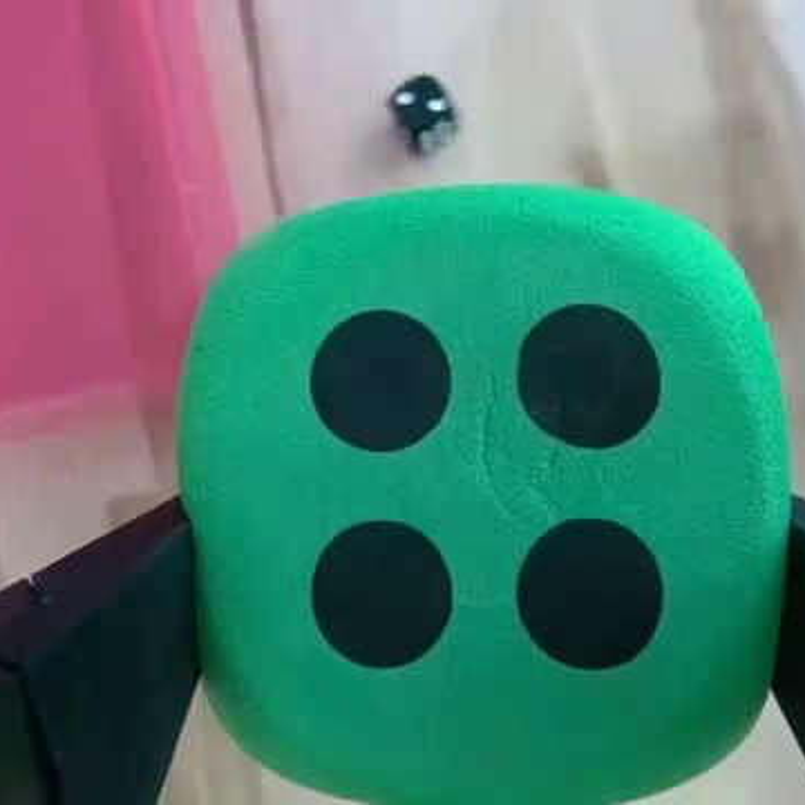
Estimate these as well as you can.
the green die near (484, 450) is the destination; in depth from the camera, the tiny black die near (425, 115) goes closer
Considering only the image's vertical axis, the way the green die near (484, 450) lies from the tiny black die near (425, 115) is down.
